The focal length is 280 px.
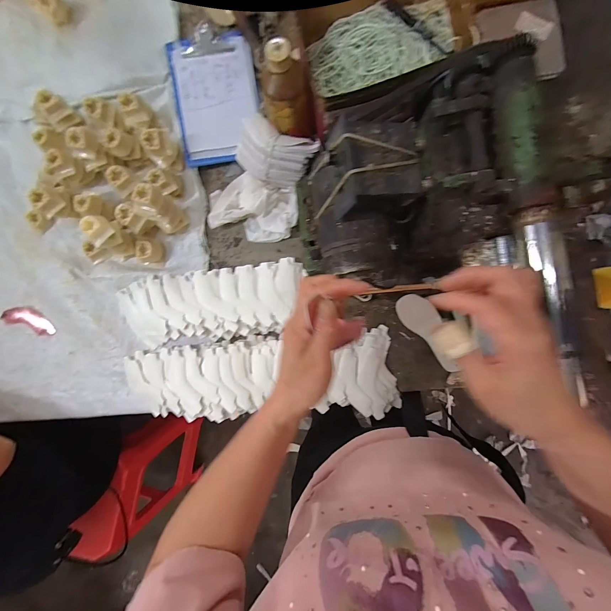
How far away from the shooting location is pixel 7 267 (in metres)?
0.564

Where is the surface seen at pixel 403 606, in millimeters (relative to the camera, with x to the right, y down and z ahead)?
(53, 164, 154)

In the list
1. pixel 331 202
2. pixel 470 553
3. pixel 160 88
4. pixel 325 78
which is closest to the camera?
pixel 470 553

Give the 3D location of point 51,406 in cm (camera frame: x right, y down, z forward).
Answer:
(-49.6, 19.7, 55.2)

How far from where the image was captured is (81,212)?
1.602ft

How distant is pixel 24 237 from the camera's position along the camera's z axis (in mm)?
549

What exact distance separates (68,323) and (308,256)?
19.32 inches

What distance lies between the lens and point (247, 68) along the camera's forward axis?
1.704 feet

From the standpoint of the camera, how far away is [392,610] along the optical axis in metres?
0.153

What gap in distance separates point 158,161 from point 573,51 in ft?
6.295

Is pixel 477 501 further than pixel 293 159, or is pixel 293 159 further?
pixel 293 159

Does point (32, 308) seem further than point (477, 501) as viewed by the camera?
Yes

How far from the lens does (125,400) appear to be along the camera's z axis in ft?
1.779

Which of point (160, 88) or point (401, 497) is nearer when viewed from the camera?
point (401, 497)

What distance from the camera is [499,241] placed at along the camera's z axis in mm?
298

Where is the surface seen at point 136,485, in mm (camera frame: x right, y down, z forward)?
(-480, 511, 806)

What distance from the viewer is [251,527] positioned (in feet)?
0.870

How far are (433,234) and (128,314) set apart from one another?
545 mm

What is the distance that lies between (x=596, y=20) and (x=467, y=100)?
1686 mm

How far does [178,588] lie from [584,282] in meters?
0.446

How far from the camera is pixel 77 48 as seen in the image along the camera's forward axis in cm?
57.1

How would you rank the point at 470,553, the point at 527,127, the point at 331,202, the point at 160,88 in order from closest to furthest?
the point at 470,553 < the point at 527,127 < the point at 331,202 < the point at 160,88
